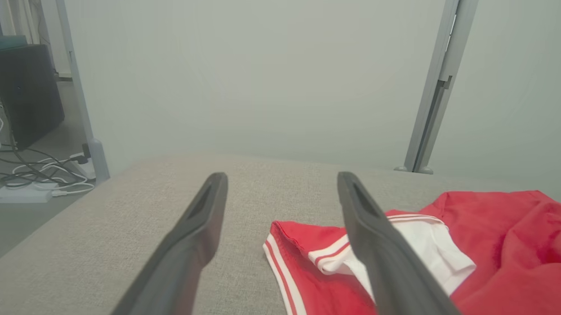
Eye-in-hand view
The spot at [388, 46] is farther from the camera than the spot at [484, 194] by 31 cm.
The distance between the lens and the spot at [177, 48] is 75 cm.
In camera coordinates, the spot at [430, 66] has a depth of 68 cm.
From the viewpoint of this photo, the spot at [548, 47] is 63 cm away.
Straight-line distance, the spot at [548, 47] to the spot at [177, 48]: 94 cm.
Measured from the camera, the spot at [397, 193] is 40 cm away.
